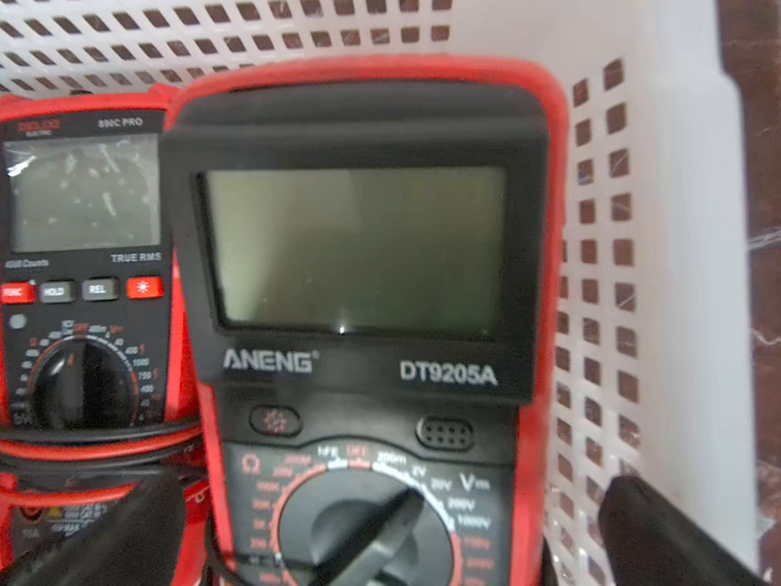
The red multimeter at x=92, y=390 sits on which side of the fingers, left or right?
left
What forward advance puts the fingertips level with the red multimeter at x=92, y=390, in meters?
0.052 m
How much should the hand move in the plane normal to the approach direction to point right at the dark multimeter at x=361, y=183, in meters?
left: 0.006 m, up: 0.056 m
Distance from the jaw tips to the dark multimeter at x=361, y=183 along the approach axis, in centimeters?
2.5 cm
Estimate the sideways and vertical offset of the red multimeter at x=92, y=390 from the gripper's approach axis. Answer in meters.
left: 0.102 m, down: 0.024 m
